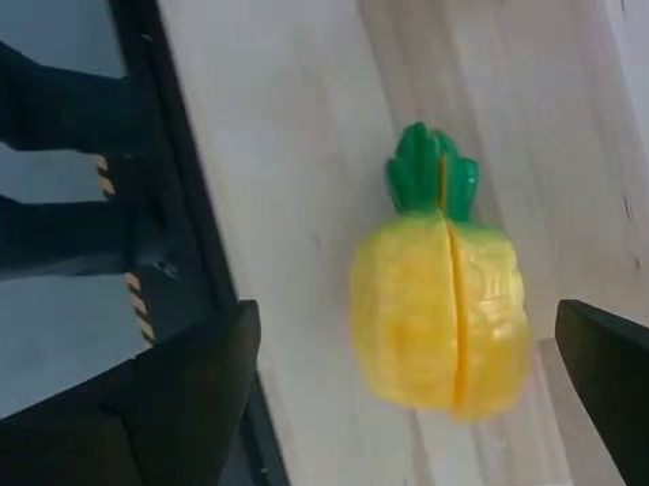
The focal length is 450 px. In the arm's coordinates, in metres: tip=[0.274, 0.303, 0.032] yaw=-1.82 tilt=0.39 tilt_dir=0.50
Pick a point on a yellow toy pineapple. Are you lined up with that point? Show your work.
Yellow toy pineapple: pixel (438, 323)
Going straight down, the gripper lands at: (425, 314)
Error right in the picture ≈ 0.004 m
Error up in the picture ≈ -0.002 m
Picture right, in the arm's axes = (cos(yaw), sin(yaw)) = (cos(-1.82), sin(-1.82)) = (-0.247, -0.969)
Picture up, in the arm's axes = (-sin(yaw), cos(yaw)) = (0.969, -0.247)
Move = error right · picture right + error up · picture up = 0.004 · (-0.247, -0.969) + (-0.002) · (0.969, -0.247) = (-0.003, -0.003) m
Goal = tip + move = (0.274, 0.303) + (-0.003, -0.003) = (0.271, 0.300) m
Distance to move = √((-0.003)² + (-0.003)²) = 0.004 m
Lined up (within 0.02 m)? 0.004 < 0.02, so yes
